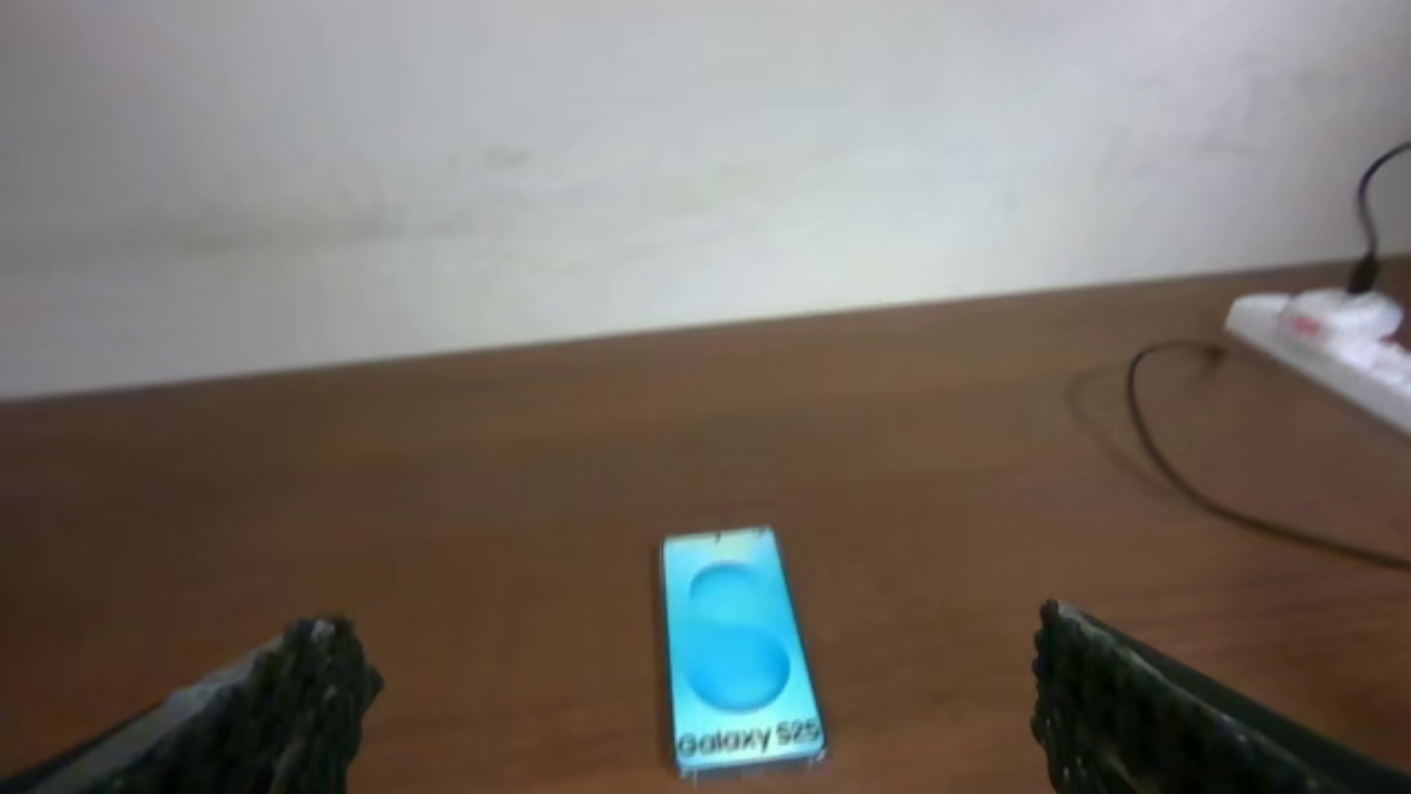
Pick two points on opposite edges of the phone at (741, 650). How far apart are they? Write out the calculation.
Actual span: about 6.5 cm
Endpoints: (671, 658), (800, 644)
Span in the image = sqrt((800 - 671)^2 + (658 - 644)^2) = 130 px
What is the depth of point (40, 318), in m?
0.582
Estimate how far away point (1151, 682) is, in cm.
7.5
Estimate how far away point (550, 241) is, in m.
0.619
